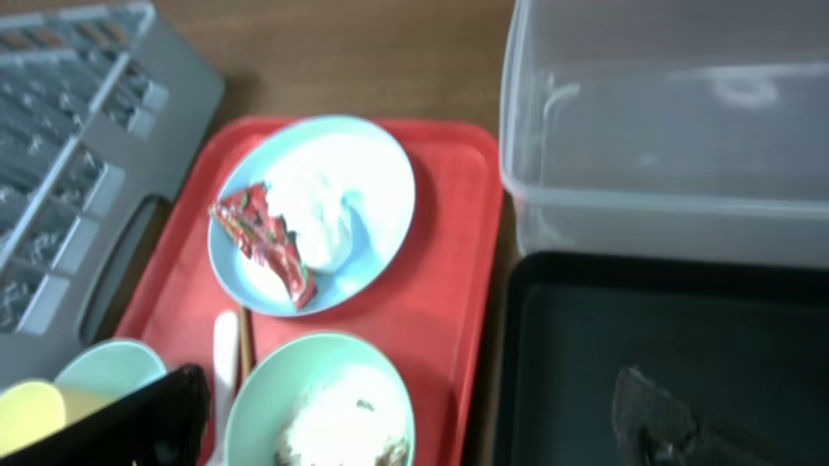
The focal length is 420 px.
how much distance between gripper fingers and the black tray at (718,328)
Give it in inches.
It's 10 inches.
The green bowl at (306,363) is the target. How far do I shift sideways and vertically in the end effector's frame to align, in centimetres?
It's 7 centimetres left and 13 centimetres down in the gripper's frame.
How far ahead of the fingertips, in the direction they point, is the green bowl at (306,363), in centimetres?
Estimated 15 centimetres.
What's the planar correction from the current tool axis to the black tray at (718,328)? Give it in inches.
To center the black tray at (718,328) on the tool axis, the gripper moves 8 inches right and 4 inches down.
